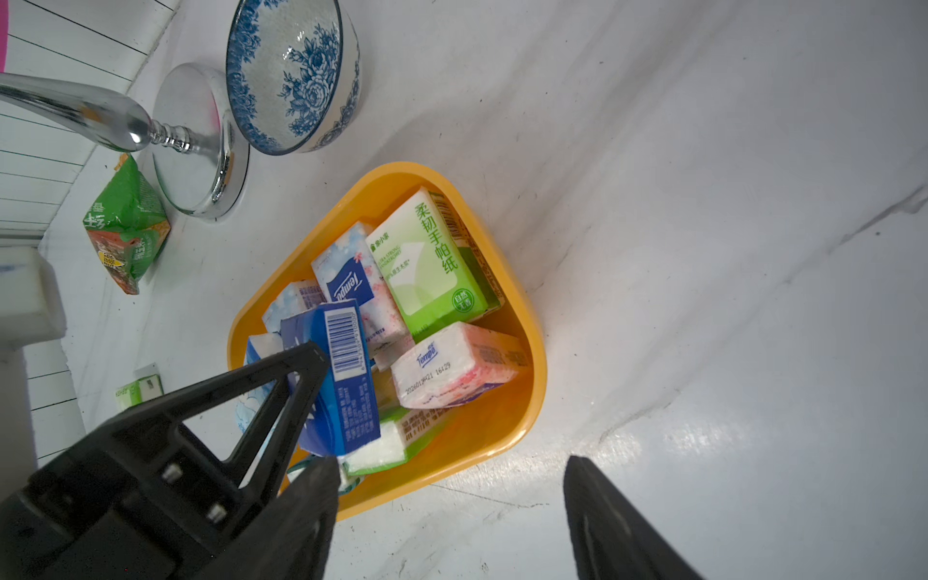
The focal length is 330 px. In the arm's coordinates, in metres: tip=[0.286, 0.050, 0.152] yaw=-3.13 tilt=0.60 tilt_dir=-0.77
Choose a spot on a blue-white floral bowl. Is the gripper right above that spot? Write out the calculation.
Blue-white floral bowl: at (291, 51)
Going straight down, the gripper lands at: (542, 361)
Gap right in the image ~ -0.199 m
Gap up in the image ~ 0.222 m
Image right, in the arm's axes = (cos(yaw), sin(yaw)) = (cos(-3.13), sin(-3.13)) = (-1.000, -0.012)
Image up, in the arm's axes = (-sin(yaw), cos(yaw)) = (0.012, -1.000)
Move = gap right * image right + gap up * image up = -0.199 * (-1.000, -0.012) + 0.222 * (0.012, -1.000) = (0.202, -0.220) m
New position = tip + move = (0.286, 0.050) + (0.202, -0.220) = (0.488, -0.170) m
Length of the move = sqrt(0.202**2 + (-0.220)**2) = 0.299 m
Lined up (within 0.02 m)? 0.299 >= 0.02, so no
